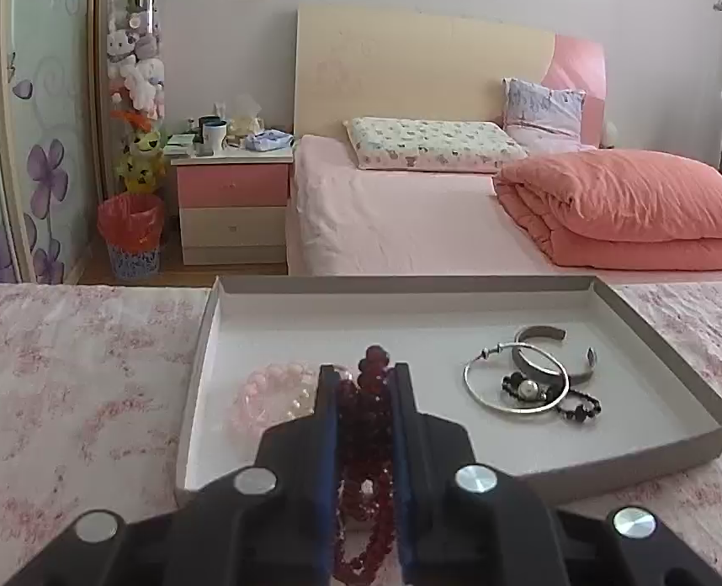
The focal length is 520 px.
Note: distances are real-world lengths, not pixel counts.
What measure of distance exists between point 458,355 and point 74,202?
1.920 metres

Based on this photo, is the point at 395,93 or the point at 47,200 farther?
the point at 395,93

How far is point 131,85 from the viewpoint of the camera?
1.781 metres

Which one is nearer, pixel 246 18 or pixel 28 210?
pixel 28 210

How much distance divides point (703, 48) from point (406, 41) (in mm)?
1851

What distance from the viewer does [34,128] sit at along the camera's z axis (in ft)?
4.556

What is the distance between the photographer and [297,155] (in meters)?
1.930

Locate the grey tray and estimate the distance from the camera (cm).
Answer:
[661, 372], 33.9 cm

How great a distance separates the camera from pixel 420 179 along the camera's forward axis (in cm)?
173.8

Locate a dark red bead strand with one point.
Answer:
[364,464]

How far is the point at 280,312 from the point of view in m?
0.395

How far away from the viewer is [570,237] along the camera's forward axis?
122.2cm

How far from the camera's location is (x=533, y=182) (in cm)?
139.2

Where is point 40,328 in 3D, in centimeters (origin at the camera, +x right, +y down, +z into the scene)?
(-25.8, 3.3, 36.0)

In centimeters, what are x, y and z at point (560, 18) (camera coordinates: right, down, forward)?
(96.5, -131.0, 210.3)

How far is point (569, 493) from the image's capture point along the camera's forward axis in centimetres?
24.8

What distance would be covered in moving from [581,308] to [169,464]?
1.167ft

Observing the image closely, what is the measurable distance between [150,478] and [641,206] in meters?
1.265

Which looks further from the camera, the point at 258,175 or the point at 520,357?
the point at 258,175
